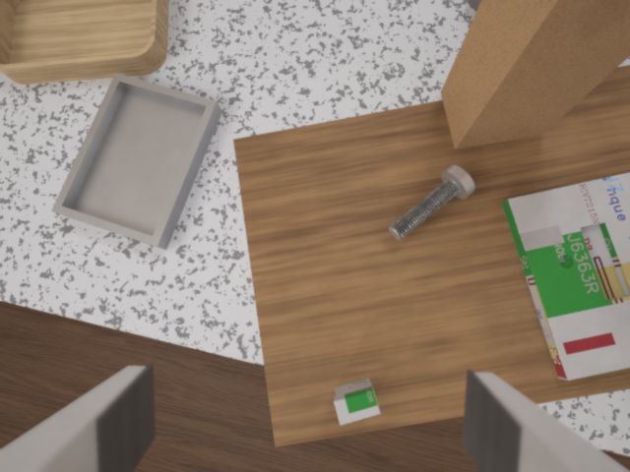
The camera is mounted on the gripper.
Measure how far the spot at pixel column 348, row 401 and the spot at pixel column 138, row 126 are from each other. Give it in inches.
12.7 in

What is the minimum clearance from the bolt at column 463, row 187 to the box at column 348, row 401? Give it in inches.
4.7 in

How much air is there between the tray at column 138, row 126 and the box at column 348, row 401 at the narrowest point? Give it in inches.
7.8 in

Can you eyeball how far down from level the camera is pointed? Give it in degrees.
78 deg

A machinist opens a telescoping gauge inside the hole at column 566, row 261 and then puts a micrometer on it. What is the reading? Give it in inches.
0.5 in

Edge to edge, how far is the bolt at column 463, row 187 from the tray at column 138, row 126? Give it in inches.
7.5 in

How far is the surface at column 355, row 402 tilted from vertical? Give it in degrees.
89 deg

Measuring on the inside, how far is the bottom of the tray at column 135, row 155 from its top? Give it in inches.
0.5 in

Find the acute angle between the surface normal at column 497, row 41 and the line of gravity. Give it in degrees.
90 deg

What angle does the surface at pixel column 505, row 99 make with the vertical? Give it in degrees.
0 deg

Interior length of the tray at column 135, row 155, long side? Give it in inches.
5.3 in

